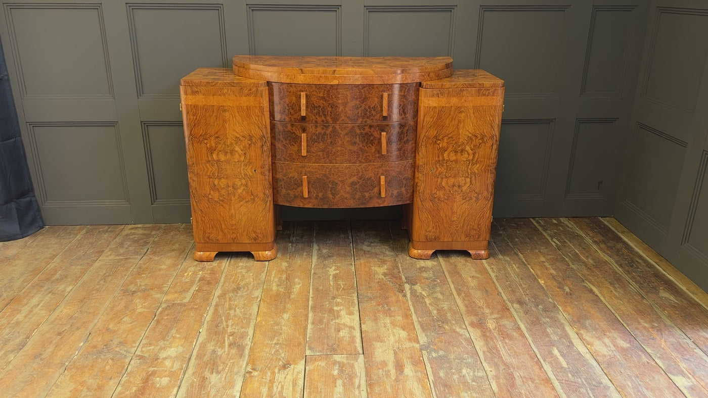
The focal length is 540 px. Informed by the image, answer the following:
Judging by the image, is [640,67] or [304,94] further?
[640,67]

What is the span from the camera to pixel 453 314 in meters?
2.04

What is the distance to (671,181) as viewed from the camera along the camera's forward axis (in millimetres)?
2461

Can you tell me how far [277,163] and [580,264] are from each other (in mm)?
1441

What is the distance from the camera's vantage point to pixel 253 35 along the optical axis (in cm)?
260

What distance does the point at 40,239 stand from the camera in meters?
2.67

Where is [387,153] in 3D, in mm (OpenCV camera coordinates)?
(145, -198, 2322)

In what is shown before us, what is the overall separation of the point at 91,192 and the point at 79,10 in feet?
2.95

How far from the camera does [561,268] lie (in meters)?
2.40

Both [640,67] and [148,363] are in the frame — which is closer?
[148,363]

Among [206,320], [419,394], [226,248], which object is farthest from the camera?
[226,248]

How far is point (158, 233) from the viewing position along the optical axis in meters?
2.75

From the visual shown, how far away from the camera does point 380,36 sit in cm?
264

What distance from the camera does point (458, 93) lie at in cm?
225

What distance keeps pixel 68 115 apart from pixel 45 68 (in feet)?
0.78

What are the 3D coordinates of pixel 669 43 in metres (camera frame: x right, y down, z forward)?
(1.47, -0.73, 2.50)

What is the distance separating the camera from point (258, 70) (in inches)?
87.7

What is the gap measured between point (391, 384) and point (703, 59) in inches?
73.9

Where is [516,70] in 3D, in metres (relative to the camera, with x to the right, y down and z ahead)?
(0.82, -0.65, 2.71)

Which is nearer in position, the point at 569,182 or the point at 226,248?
the point at 226,248

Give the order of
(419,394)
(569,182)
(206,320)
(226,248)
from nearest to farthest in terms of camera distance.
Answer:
(419,394) < (206,320) < (226,248) < (569,182)

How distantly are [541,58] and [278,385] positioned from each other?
2.03 meters

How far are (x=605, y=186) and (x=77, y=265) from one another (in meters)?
2.69
